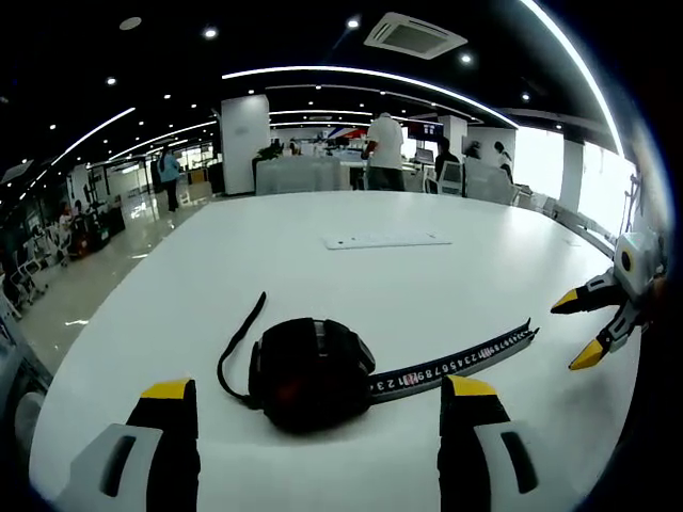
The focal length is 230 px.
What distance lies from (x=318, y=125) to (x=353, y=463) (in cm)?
673.1

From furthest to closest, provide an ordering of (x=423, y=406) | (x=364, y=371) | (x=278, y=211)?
1. (x=278, y=211)
2. (x=423, y=406)
3. (x=364, y=371)

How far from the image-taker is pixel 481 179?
1.207 m

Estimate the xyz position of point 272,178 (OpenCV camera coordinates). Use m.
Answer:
(-0.303, -0.484, 1.092)

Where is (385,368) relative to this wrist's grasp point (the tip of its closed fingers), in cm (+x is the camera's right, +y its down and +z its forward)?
(5.0, 3.6, 8.4)

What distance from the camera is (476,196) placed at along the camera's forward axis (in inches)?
48.01

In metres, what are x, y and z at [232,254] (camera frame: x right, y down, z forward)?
(-0.193, -0.032, 0.415)

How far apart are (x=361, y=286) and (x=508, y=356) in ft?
0.740

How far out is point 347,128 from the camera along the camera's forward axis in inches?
213.31

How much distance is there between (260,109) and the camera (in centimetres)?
436.3

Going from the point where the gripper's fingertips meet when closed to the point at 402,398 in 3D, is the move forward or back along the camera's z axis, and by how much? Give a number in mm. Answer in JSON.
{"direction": "forward", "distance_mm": 53}

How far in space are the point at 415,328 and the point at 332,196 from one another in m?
0.697

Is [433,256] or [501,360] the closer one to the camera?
[501,360]

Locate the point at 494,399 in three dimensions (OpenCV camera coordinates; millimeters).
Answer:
(71, 55, 66)

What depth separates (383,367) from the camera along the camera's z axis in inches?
7.93

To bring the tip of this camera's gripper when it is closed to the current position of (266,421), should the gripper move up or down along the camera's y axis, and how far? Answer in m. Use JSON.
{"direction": "down", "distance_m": 0.066}

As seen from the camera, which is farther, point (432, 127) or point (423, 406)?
point (432, 127)

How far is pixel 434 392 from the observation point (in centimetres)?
17.1

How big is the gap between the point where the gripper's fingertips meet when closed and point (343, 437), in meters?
0.076

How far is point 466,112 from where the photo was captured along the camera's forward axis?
166.78 inches

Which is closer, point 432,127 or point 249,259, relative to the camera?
point 249,259

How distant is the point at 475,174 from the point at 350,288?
146.4 cm

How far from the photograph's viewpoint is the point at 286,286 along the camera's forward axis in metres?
0.322

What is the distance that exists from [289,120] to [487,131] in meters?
5.735

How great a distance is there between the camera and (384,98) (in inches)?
190.29

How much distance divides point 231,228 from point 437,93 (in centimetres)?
599.7

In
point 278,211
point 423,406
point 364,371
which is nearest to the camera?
point 364,371
